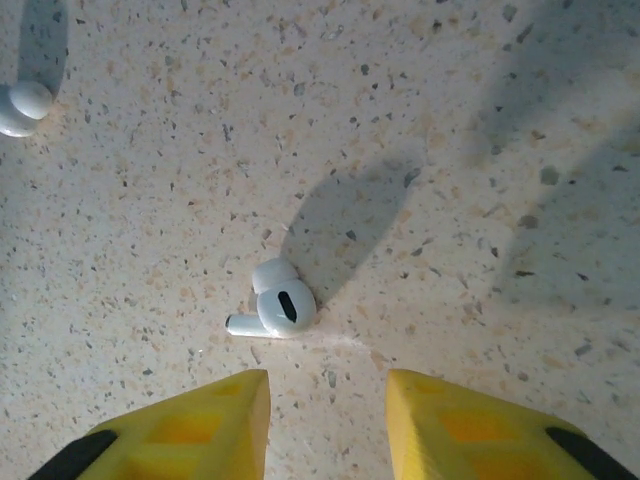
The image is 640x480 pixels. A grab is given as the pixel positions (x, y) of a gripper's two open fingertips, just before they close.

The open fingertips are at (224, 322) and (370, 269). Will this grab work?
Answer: Yes

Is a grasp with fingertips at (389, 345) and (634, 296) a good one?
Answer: No

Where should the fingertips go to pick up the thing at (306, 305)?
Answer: [[244, 316], [339, 270]]

